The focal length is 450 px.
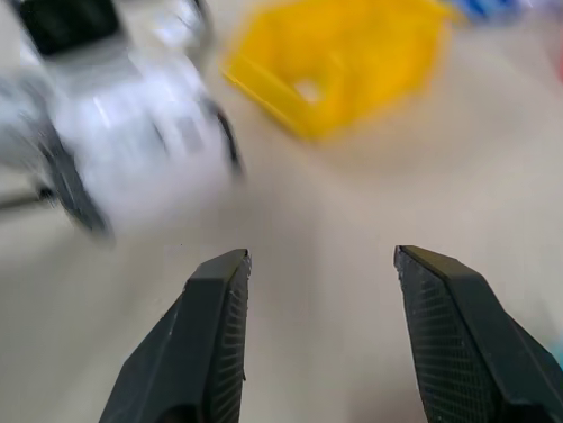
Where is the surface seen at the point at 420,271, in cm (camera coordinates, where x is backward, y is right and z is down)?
(-8.4, 2.7, 1.1)

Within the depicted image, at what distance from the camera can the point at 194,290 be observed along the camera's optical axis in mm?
73

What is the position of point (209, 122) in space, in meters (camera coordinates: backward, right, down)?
(-0.164, -0.026, -0.032)

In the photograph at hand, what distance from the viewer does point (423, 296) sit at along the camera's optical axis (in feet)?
0.269

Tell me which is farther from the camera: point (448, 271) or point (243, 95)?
point (243, 95)

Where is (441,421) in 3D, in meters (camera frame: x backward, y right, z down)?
(-0.072, 0.027, 0.035)

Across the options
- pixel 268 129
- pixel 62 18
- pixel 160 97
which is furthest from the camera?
pixel 268 129

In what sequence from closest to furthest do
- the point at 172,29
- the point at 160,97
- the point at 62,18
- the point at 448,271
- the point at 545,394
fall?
the point at 545,394 < the point at 448,271 < the point at 160,97 < the point at 62,18 < the point at 172,29

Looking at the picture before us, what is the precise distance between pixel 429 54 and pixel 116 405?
15.46 inches

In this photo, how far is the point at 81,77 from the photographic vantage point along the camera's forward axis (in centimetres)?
22.5

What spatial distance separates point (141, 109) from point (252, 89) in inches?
9.55

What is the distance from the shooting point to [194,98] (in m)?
0.162

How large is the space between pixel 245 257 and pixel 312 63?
38.8cm

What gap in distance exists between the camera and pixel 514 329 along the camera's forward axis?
0.063 meters

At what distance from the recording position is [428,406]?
0.255 ft

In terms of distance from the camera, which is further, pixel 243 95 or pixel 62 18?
pixel 243 95

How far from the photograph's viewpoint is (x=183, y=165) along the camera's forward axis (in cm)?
16.4

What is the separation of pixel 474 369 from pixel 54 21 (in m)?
0.218

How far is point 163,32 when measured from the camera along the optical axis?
487mm

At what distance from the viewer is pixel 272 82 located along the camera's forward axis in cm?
37.4

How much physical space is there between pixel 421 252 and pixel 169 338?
0.181 ft

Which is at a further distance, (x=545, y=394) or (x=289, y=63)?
(x=289, y=63)

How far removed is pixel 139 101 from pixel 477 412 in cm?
14.4
